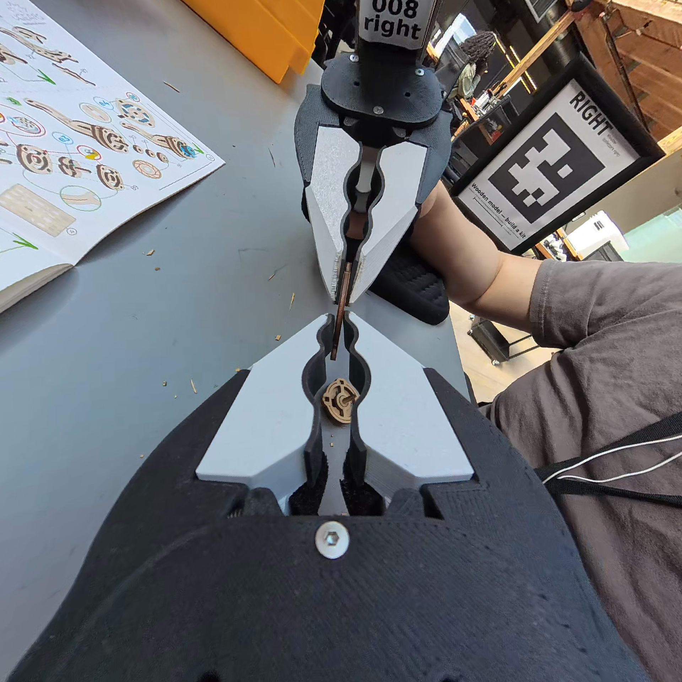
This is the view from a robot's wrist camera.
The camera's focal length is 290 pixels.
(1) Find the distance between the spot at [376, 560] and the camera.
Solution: 4.7 cm.
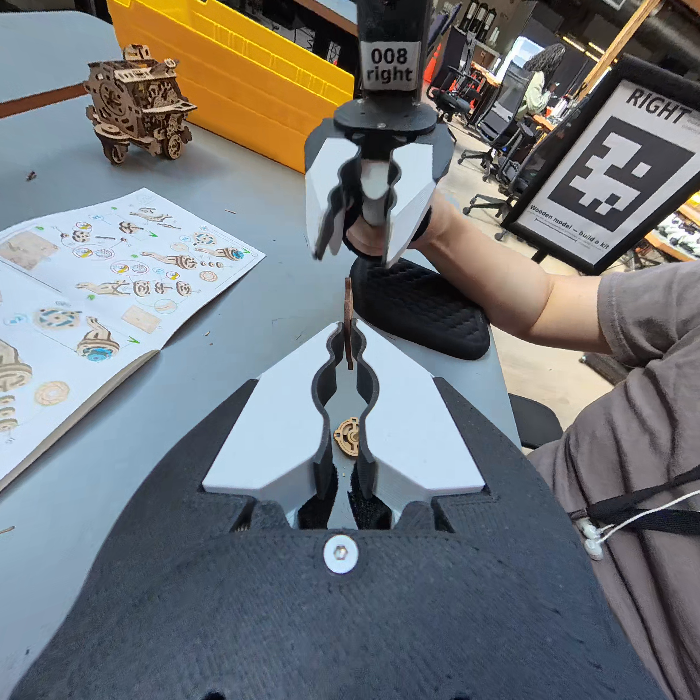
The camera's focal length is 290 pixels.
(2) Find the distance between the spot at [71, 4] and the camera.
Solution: 232.1 cm.
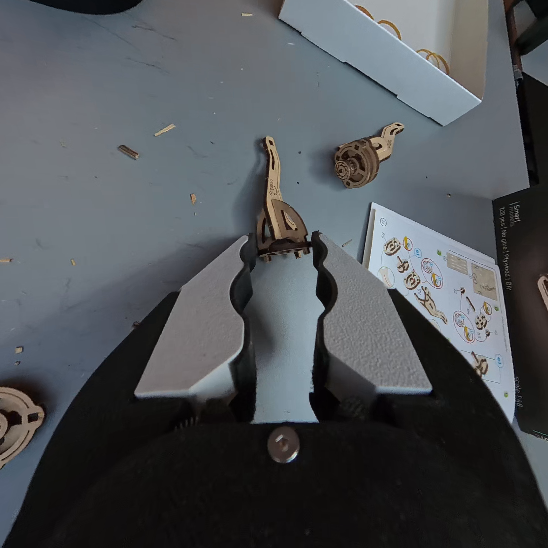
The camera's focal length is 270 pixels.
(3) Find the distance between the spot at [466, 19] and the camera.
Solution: 23.4 cm.
